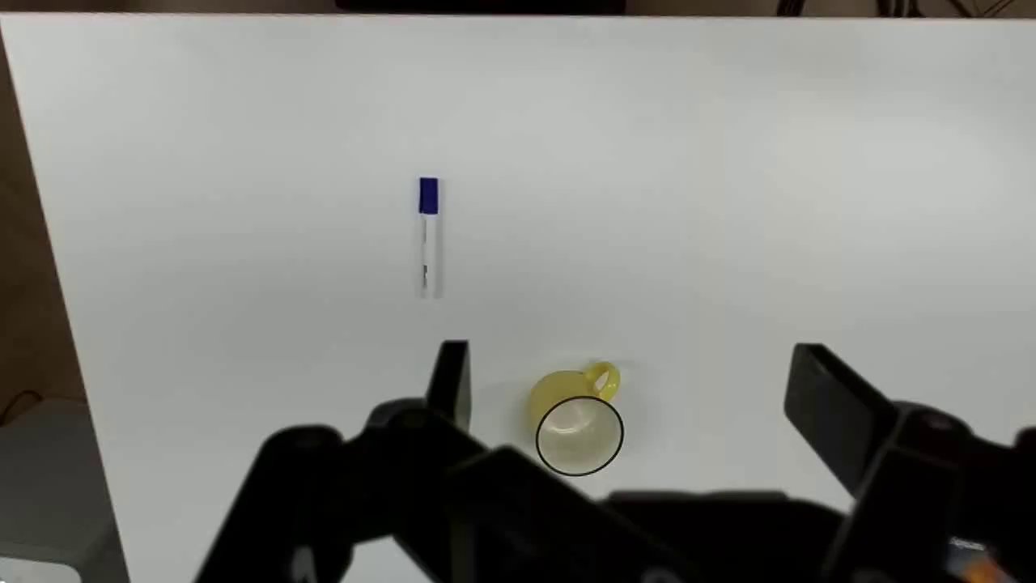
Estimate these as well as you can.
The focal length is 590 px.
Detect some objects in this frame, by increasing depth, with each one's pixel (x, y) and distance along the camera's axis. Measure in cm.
blue and white marker: [428, 209], 62.4 cm
yellow mug: [575, 426], 70.3 cm

